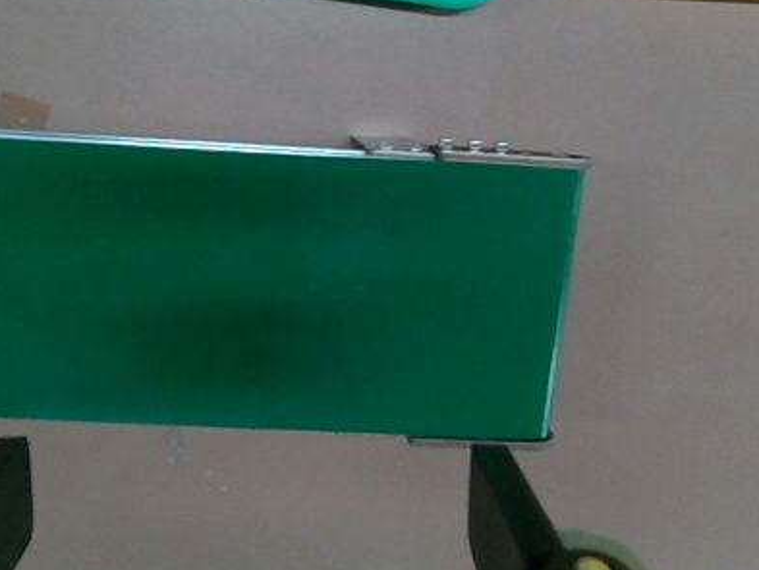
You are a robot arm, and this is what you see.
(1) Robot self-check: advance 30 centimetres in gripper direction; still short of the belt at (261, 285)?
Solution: no
